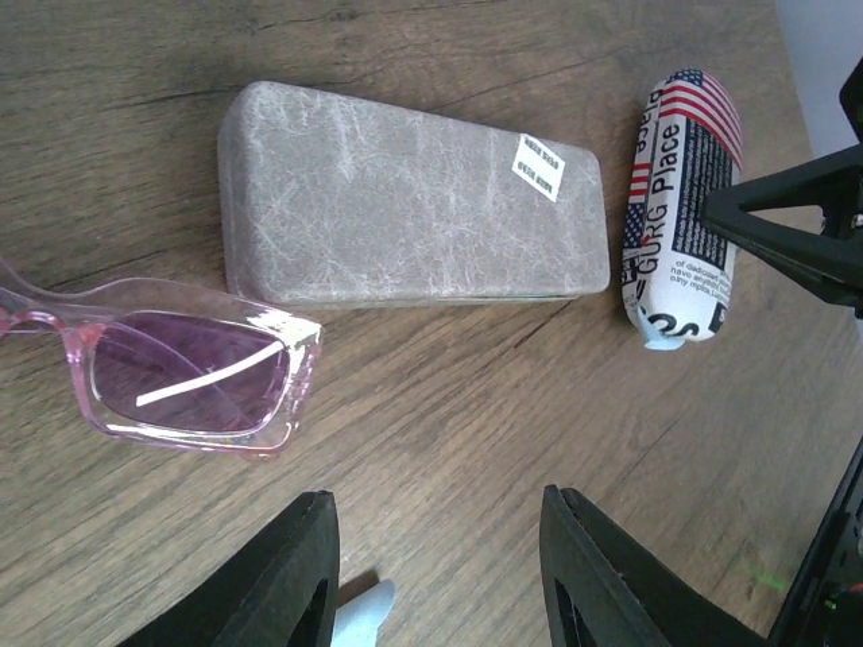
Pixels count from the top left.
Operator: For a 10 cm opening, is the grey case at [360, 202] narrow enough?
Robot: yes
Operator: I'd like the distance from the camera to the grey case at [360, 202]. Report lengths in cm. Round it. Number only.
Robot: 17
